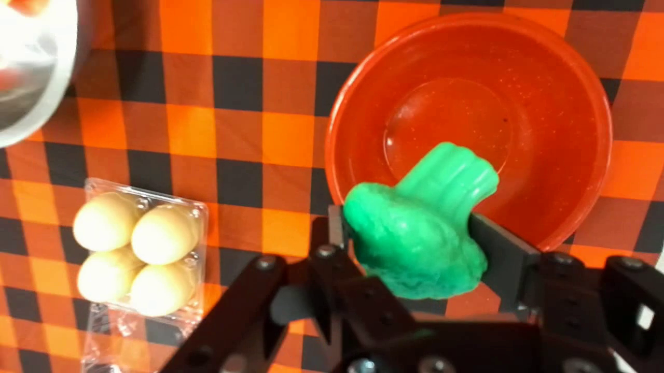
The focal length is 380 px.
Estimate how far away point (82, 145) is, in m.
0.334
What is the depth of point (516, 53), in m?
0.221
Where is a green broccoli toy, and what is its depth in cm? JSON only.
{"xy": [415, 243], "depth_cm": 13.1}
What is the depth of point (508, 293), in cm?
12.8
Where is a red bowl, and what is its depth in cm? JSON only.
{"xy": [555, 114], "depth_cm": 23.5}
